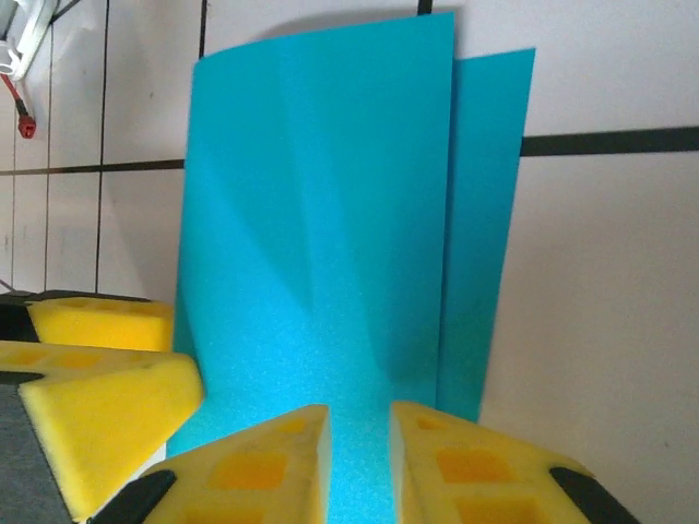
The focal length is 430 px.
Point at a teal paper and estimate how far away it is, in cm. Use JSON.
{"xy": [492, 84], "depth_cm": 8.8}
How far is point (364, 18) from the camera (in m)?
0.110
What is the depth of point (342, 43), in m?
0.104
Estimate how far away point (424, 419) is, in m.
0.081
